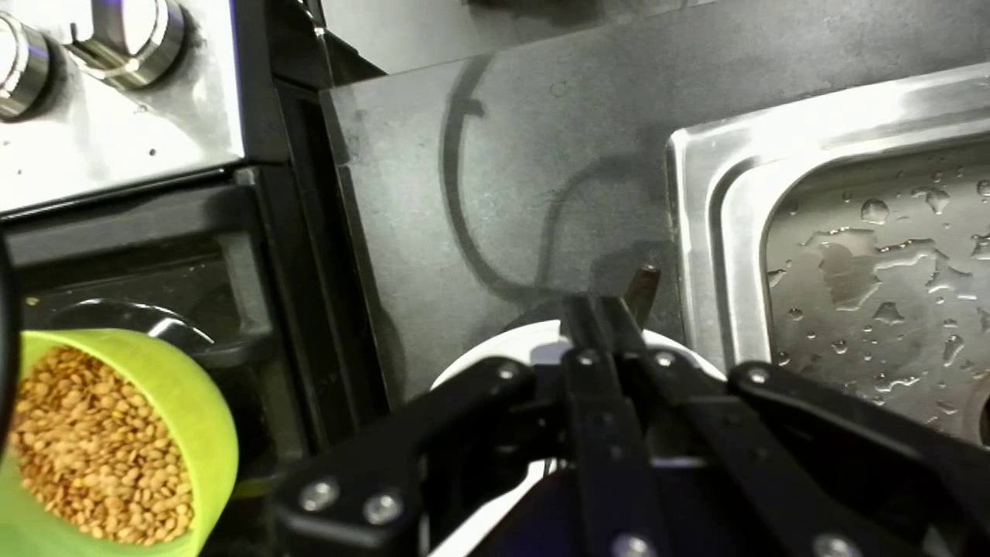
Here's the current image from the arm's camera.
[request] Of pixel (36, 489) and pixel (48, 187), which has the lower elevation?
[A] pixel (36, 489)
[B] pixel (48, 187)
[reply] [B]
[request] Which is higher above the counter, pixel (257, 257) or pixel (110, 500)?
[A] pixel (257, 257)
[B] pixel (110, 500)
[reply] [B]
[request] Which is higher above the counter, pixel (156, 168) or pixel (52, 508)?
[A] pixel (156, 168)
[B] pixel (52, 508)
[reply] [B]
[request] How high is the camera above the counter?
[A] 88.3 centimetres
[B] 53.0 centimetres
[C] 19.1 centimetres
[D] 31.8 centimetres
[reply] [D]
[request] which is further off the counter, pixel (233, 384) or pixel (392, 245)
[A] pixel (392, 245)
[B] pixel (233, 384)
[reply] [B]
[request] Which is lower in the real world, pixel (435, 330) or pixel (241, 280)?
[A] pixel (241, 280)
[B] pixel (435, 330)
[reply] [B]
